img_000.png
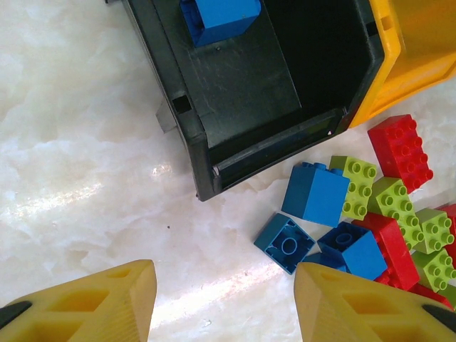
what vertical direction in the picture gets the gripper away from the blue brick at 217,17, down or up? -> down
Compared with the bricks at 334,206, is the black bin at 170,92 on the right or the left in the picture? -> left
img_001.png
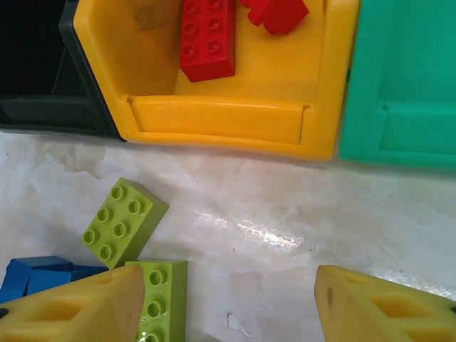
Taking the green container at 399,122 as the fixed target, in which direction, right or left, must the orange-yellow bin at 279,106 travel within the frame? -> right
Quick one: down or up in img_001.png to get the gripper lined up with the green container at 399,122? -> up
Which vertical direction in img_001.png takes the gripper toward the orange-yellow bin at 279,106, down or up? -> up
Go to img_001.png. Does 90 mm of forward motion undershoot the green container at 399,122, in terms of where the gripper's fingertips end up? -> No
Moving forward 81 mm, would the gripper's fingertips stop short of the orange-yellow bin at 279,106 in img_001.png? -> No
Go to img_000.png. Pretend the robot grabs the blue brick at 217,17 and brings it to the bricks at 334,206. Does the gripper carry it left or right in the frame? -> right
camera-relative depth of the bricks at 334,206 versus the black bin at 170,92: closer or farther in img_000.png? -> farther
